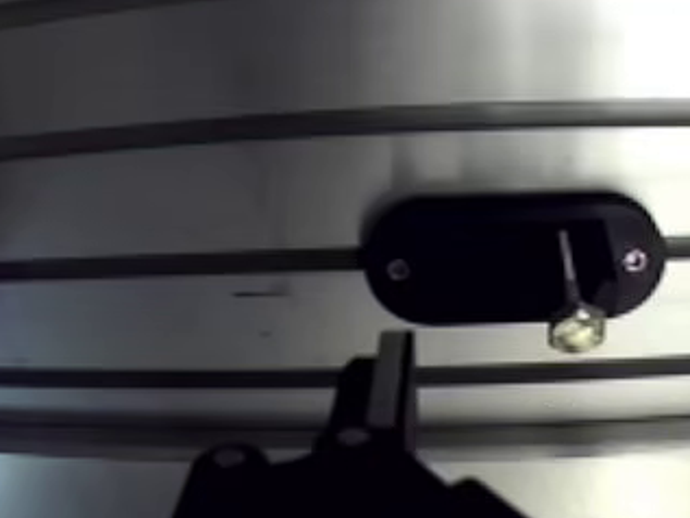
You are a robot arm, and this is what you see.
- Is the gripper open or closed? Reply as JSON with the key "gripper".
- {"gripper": "closed"}
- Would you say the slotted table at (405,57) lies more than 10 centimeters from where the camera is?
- yes
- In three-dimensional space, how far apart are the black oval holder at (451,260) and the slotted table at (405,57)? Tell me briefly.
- Looks like 6.9 centimeters.
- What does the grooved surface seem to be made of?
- It seems to be made of bare metal, perhaps aluminium.
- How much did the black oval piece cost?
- Can't tell from the photo.
